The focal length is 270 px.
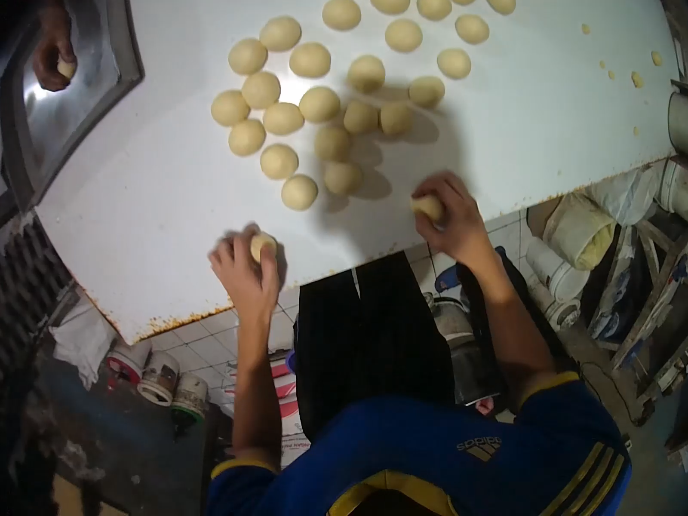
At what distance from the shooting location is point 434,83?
0.28 meters

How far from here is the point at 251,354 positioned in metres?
0.37

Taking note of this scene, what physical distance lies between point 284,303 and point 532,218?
1501mm

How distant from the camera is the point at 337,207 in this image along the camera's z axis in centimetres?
39.2

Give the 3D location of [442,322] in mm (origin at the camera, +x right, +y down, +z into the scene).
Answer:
(552, 366, 1409)

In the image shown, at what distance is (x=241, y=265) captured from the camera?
0.36 m

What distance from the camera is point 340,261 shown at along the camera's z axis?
0.45 metres

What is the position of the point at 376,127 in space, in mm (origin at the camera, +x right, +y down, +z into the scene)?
(40, -169, 315)

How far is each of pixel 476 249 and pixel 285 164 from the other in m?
0.28

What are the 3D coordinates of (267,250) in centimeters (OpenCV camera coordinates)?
(-11.2, -1.1, 38.2)

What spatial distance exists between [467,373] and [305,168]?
1256mm

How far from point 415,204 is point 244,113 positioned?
0.27 metres

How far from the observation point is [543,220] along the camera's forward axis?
1.11 m

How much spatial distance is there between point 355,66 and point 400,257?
1.938ft

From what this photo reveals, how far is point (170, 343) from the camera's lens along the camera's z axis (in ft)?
5.15

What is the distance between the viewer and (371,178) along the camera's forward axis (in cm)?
37.2

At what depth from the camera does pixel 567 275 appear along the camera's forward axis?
1.10 meters
